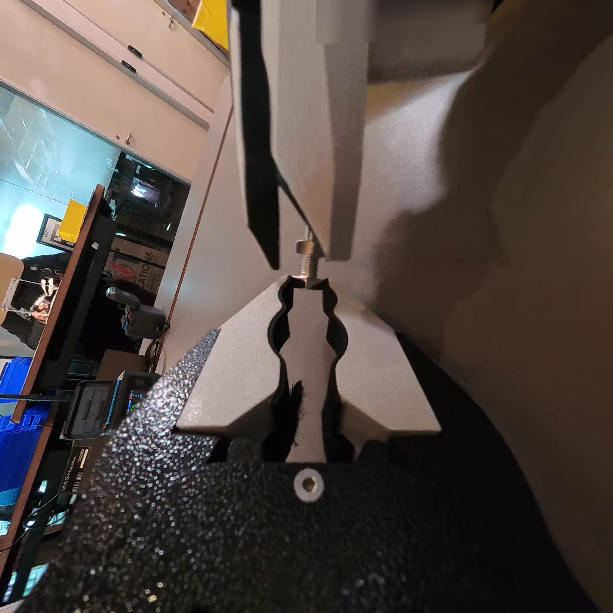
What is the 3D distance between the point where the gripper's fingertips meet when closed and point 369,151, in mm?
99

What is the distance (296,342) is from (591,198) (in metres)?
0.150

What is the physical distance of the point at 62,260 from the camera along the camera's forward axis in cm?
168.7

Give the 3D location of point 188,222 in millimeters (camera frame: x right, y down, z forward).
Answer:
(-246, -174, 535)

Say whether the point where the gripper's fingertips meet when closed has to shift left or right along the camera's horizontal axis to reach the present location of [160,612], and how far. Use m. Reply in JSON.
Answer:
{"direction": "left", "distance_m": 0.021}

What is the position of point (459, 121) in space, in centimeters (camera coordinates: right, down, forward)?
(7.6, -9.1, 12.7)

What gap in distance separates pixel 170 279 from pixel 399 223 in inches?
19.56

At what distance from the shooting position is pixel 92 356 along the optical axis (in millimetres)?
1468

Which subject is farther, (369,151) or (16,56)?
(16,56)

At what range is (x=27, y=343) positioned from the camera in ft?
5.090

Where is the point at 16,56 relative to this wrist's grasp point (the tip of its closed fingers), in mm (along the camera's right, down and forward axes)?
(-2985, -2565, 2497)

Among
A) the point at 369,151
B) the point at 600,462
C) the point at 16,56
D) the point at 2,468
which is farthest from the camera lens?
the point at 16,56

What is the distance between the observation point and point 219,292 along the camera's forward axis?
30.4cm

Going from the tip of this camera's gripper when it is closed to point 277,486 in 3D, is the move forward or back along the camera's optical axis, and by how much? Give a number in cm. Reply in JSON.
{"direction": "back", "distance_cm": 10.3}

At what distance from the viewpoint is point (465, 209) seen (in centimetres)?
11.4

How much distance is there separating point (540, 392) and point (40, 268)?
5.983 ft

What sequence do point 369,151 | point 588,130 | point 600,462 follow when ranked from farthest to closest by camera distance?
point 369,151 → point 588,130 → point 600,462

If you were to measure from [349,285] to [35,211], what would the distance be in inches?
159.72

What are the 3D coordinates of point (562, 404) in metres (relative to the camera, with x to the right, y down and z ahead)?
(0.077, 0.030, 0.077)

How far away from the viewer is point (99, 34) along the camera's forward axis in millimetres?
3041

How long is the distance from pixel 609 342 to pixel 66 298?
1785 mm

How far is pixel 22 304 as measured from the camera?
48.26 inches

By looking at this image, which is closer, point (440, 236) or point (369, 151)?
point (440, 236)

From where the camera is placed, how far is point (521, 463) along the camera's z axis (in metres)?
0.080

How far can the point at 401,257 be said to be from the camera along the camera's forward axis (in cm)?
13.3

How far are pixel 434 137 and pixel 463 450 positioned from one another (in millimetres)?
148

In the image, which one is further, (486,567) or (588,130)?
(588,130)
